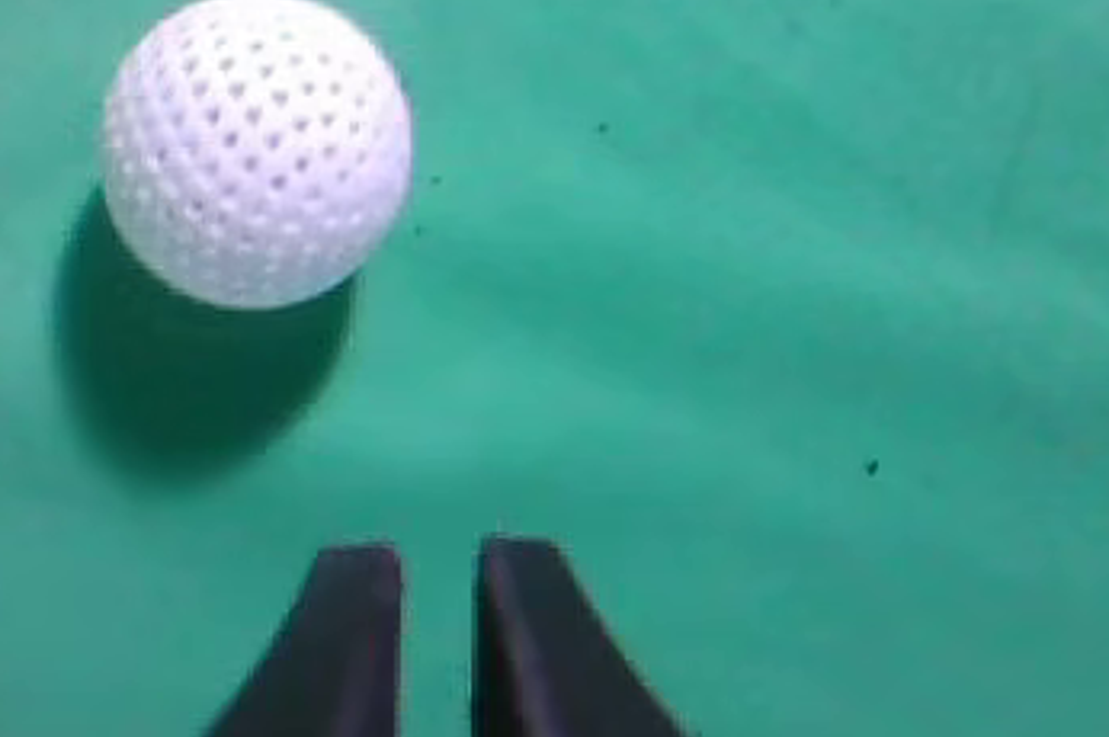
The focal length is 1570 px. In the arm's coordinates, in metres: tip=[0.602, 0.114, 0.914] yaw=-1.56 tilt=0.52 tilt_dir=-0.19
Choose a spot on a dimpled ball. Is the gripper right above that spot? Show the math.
Dimpled ball: pixel (261, 123)
Going straight down, the gripper lands at: (356, 578)
Error right in the picture ≈ -0.015 m
Error up in the picture ≈ 0.053 m
Picture right, in the arm's axes = (cos(yaw), sin(yaw)) = (cos(-1.56), sin(-1.56)) = (0.011, -1.000)
Picture up, in the arm's axes = (-sin(yaw), cos(yaw)) = (1.000, 0.011)
Move = error right × picture right + error up × picture up = -0.015 × (0.011, -1.000) + 0.053 × (1.000, 0.011) = (0.053, 0.016) m
New position = tip + move = (0.602, 0.114) + (0.053, 0.016) = (0.655, 0.130) m
Length of the move = √(0.053² + 0.016²) = 0.055 m
Lined up (within 0.02 m)? 0.055 ≥ 0.02, so no
